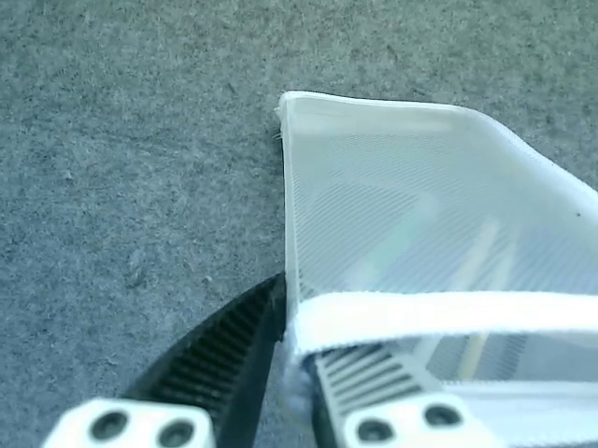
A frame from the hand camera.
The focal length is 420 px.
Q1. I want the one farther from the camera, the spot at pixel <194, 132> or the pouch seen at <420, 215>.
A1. spot at pixel <194, 132>

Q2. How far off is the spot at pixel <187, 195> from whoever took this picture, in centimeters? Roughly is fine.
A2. 29

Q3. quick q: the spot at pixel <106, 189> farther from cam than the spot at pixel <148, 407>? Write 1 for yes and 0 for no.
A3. 1

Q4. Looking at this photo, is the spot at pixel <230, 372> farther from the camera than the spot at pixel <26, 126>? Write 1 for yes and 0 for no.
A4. 0

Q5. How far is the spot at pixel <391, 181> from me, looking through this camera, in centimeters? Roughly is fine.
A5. 26

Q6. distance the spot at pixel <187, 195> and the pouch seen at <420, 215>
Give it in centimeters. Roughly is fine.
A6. 16

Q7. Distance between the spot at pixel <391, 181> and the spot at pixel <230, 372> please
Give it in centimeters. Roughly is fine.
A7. 19

